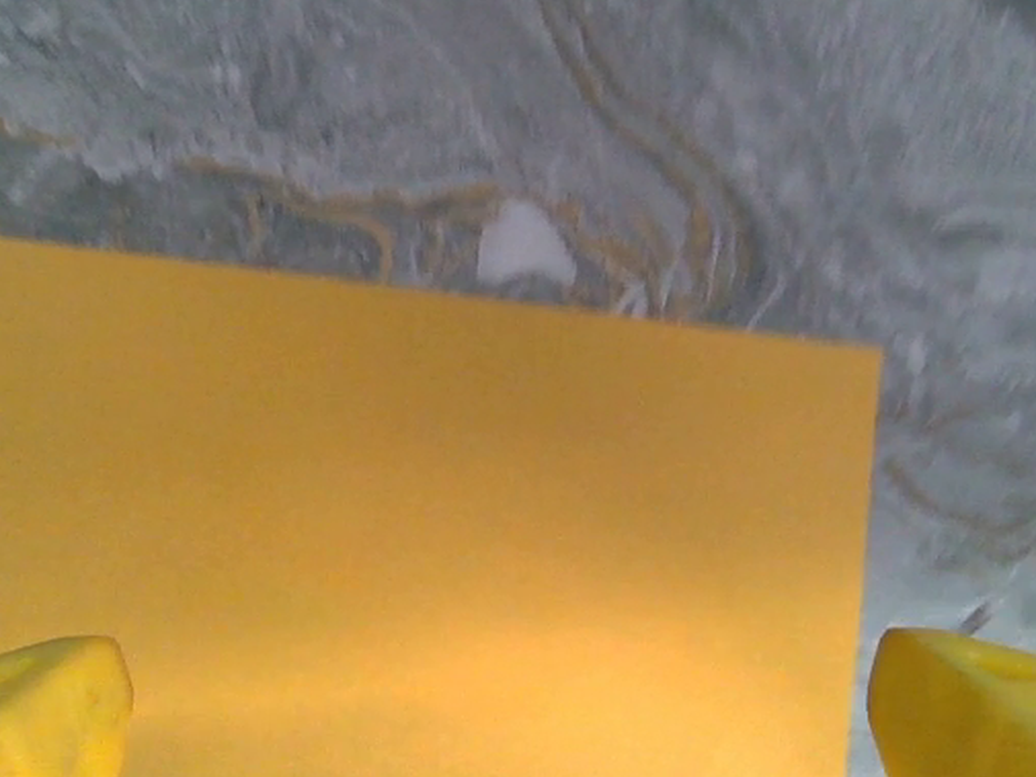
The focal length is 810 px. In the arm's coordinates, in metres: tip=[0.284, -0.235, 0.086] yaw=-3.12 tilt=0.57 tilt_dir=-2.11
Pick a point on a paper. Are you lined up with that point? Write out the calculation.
Paper: pixel (466, 581)
Where the gripper would land: (381, 564)
Error right in the image ≈ 0.018 m
Error up in the image ≈ -0.004 m
Image right, in the arm's axes = (cos(yaw), sin(yaw)) = (cos(-3.12), sin(-3.12)) = (-1.000, -0.022)
Image up, in the arm's axes = (-sin(yaw), cos(yaw)) = (0.022, -1.000)
Move = error right * image right + error up * image up = 0.018 * (-1.000, -0.022) + (-0.004) * (0.022, -1.000) = (-0.018, 0.004) m
Goal = tip + move = (0.284, -0.235) + (-0.018, 0.004) = (0.266, -0.231) m
Length of the move = sqrt((-0.018)^2 + 0.004^2) = 0.018 m
Lined up (within 0.02 m)? 0.018 < 0.02, so yes
